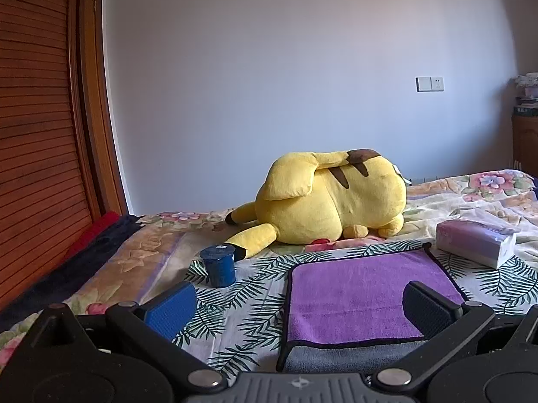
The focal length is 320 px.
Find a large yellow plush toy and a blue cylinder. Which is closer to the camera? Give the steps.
Large yellow plush toy: pixel (314, 196), depth ≈ 78.9 cm
Blue cylinder: pixel (218, 258), depth ≈ 58.2 cm
Comparison: 58.2 < 78.9
Closer: blue cylinder
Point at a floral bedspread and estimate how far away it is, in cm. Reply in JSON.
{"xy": [235, 324], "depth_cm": 48.3}
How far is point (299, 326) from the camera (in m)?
0.448
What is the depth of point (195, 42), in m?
1.635
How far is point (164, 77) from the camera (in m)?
1.693
